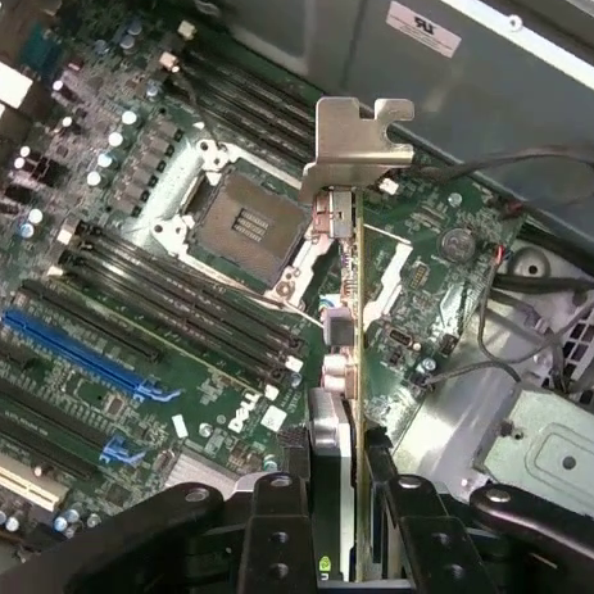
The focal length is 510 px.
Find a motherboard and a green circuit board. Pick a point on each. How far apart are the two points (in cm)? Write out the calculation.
Motherboard: at (130, 340), depth ≈ 29.5 cm
Green circuit board: at (116, 80), depth ≈ 29.9 cm
Difference across the image ≈ 15.5 cm
Depth difference = 29.9 − 29.5 = 0.4 cm
Total distance = √(difference across the image² + depth difference²) = √(15.5² + 0.4²) = 15.5 cm
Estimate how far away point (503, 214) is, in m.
0.304
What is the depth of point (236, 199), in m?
0.300
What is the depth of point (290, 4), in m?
0.235
